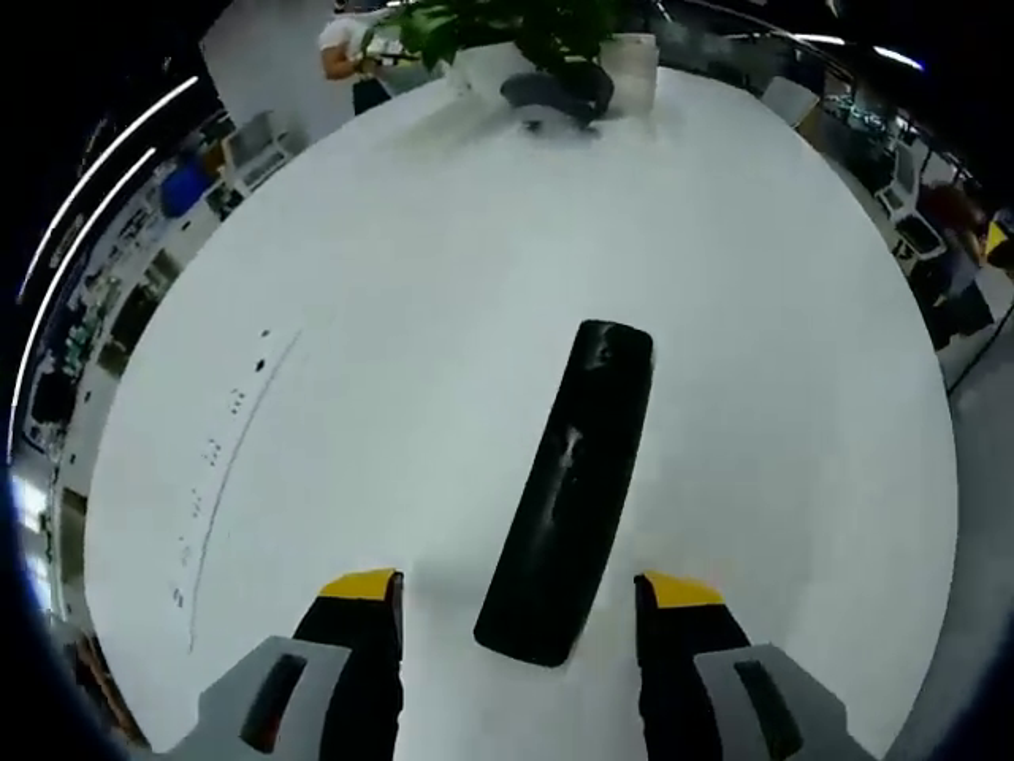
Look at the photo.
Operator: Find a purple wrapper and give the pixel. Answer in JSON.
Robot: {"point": null}
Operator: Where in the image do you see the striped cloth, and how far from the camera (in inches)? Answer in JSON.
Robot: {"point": null, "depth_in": null}
Operator: Where in the image can you see a white table? Answer in JSON.
Robot: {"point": [396, 317]}
